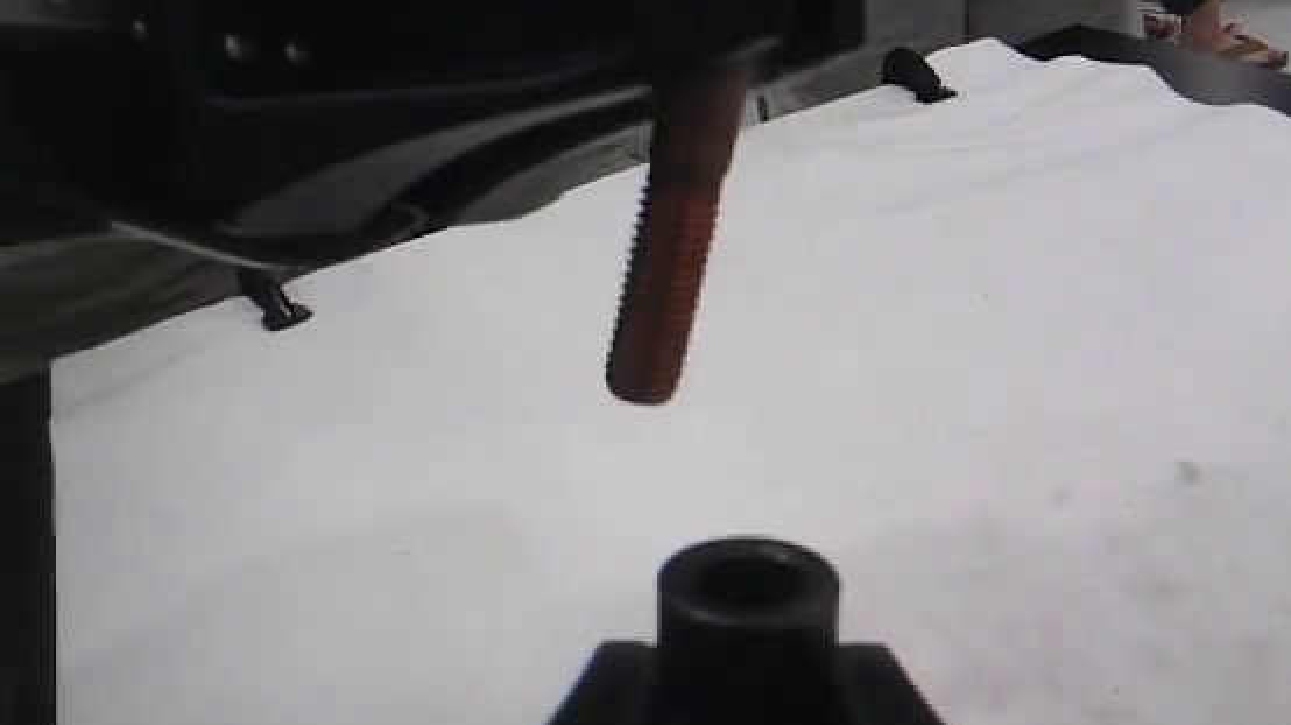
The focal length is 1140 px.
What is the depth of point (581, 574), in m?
0.384
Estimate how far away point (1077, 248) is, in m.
0.516
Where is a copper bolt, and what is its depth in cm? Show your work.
Location: (695, 124)
Edge pixels: (641, 401), (708, 68)
Size in pixels = sqrt((708 - 641)^2 + (401 - 68)^2) = 340 px
True size ≈ 3.9 cm
Distance from the camera = focal length * true size / size in pixels = 1140 * 3.9 / 340 = 13.1 cm
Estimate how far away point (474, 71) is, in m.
0.127
